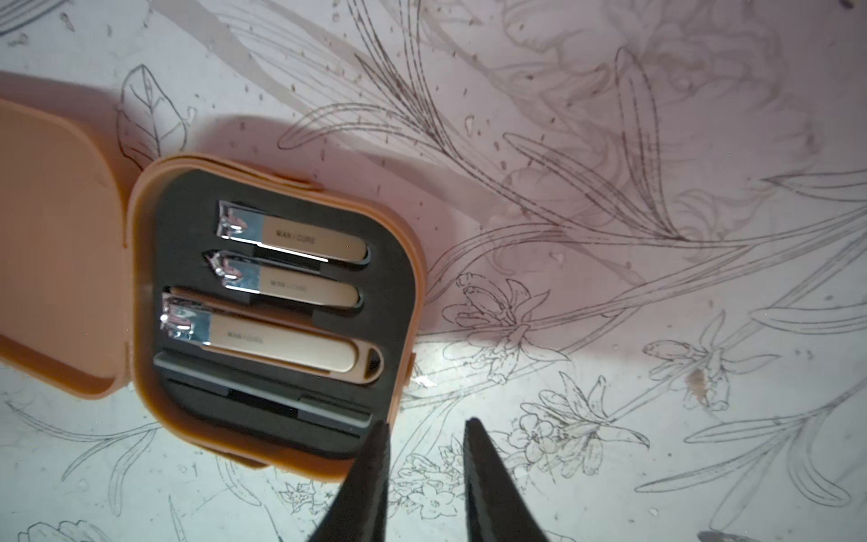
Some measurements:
Measured along the approach axis, the fingertips are short of the open case at pixel (414,281) by 0.031 meters.
Lining my fingers up with the open case at pixel (414,281) takes a sideways move of 0.005 meters to the left.
In the wrist camera image, the vertical offset of the open case at pixel (414,281) from the gripper's pointing line is 0.035 meters up.
